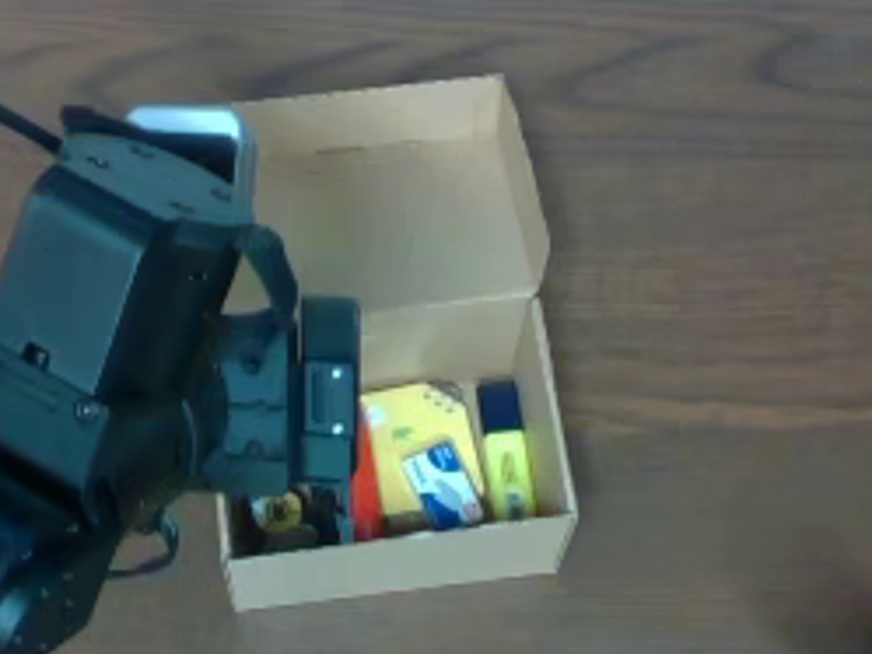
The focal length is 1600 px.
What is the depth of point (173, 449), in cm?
50.5
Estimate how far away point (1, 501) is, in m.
0.406
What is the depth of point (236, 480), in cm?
56.5
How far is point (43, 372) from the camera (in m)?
0.429
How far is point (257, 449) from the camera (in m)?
0.559
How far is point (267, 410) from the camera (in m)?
0.552
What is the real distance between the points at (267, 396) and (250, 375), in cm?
0.9
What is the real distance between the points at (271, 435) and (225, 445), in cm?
1.8
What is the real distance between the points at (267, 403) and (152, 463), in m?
0.075
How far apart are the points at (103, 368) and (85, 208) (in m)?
0.043
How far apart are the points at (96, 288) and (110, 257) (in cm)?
1.0
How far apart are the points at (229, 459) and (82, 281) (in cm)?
15.4
